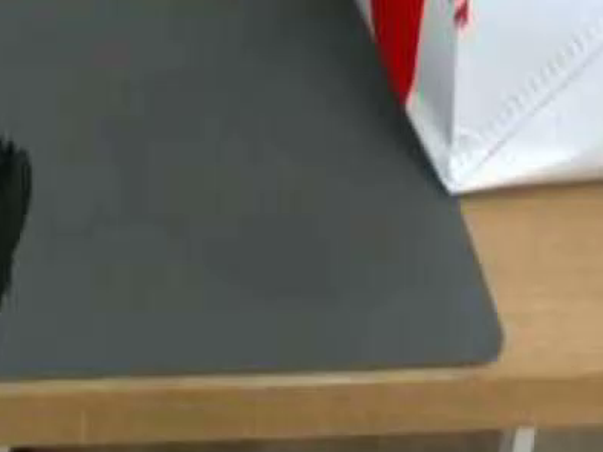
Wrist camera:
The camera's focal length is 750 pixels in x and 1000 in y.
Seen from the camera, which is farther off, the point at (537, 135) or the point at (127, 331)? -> That would be the point at (537, 135).
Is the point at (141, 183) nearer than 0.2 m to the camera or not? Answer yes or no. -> No
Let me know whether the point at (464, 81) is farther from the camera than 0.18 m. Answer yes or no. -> Yes
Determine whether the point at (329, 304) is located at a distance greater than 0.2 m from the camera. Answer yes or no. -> Yes
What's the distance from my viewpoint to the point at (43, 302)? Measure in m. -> 0.335 m from the camera.
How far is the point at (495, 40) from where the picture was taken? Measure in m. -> The depth is 0.358 m.
